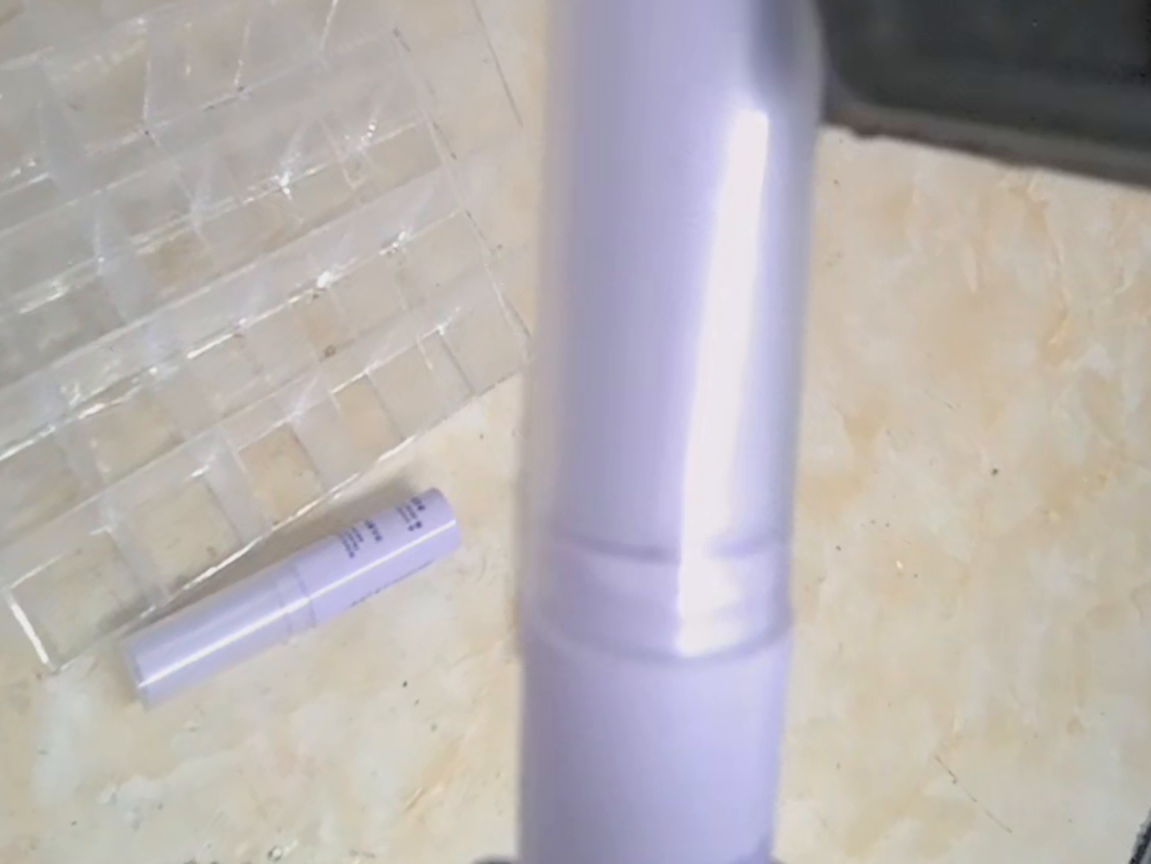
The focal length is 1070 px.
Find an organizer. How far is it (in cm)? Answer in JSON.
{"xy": [147, 247], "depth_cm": 27.0}
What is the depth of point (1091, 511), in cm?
38.5
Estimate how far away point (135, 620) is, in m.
0.246
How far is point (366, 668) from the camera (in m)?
0.264
